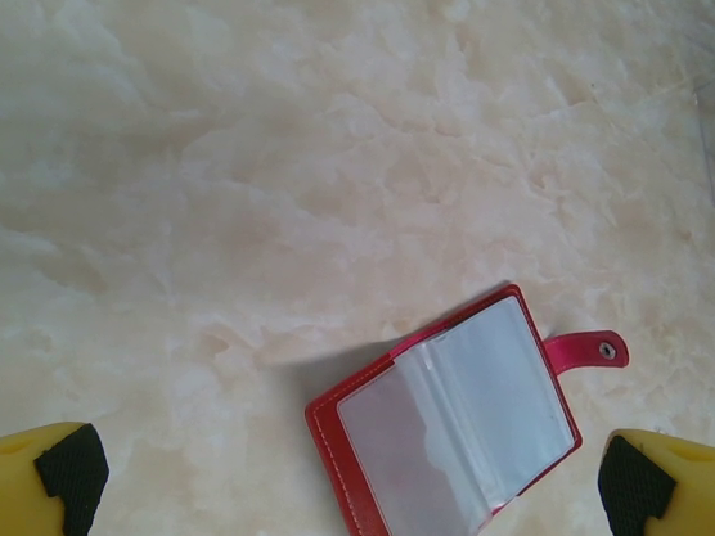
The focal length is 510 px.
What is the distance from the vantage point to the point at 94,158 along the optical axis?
0.699 ft

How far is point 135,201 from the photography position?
0.713 feet

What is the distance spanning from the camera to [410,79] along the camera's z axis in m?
0.299

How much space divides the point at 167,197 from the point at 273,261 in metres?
0.056

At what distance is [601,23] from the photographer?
39.5 cm

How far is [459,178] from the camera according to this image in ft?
0.989

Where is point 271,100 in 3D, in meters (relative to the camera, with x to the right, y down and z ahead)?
(-0.044, -0.085, 0.256)

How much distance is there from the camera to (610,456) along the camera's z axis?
9.3 centimetres

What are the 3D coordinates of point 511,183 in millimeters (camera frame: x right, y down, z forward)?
(96, -53, 319)

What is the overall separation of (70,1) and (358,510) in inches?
10.08

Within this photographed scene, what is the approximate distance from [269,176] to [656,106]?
0.337 meters

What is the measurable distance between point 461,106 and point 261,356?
0.195 m

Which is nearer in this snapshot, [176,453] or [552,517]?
[176,453]

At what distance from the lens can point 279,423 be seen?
22.7cm

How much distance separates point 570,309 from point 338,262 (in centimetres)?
16.1

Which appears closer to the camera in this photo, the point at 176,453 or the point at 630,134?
the point at 176,453

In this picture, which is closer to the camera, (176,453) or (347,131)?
(176,453)

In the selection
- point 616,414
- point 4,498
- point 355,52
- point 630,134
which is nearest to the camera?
point 4,498

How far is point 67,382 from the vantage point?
0.635 ft

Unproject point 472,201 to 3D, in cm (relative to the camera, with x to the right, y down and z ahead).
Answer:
(6.8, -4.0, 30.3)

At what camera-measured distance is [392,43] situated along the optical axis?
0.298 m

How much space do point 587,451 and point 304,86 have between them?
0.269m

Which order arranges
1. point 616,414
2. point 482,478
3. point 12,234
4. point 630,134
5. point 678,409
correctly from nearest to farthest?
point 12,234 → point 482,478 → point 616,414 → point 678,409 → point 630,134
